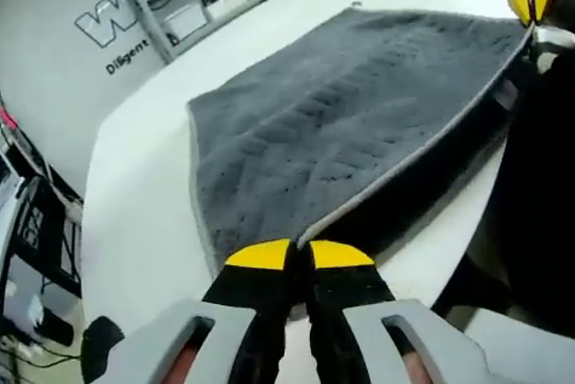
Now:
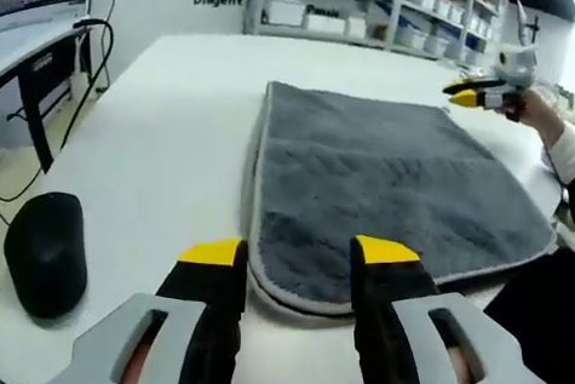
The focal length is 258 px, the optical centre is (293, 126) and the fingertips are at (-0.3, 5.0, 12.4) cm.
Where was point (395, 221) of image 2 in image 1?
[330, 164]
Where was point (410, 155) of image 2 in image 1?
[329, 81]
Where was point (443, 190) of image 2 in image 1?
[374, 95]
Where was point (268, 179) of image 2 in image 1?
[206, 202]
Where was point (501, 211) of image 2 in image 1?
[444, 69]
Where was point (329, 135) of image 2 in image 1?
[246, 119]
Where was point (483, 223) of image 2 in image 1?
[427, 97]
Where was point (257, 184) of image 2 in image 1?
[199, 213]
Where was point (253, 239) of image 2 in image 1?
[212, 263]
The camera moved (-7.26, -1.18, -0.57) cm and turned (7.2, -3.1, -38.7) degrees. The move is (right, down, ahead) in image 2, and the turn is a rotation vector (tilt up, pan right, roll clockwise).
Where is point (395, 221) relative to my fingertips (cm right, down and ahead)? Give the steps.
Match in image 1: (330, 164)
Lens distortion: too large to triangulate
Depth by eye: about 17.6 cm
Right of the camera: about 7.7 cm
Down from the camera: about 7.2 cm
From the fingertips = (right, down, depth) - fingertips = (7.7, 7.2, 17.6) - (-0.3, 5.0, 12.4) = (8.0, 2.2, 5.2) cm
Between the fingers? no
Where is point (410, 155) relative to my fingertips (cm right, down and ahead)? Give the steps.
Match in image 1: (329, 81)
Lens distortion: too large to triangulate
Depth by eye: about 28.0 cm
Right of the camera: about 13.8 cm
Down from the camera: about 3.4 cm
From the fingertips = (right, down, depth) - fingertips = (13.8, 3.4, 28.0) - (-0.3, 5.0, 12.4) = (14.1, -1.6, 15.6) cm
Between the fingers? no
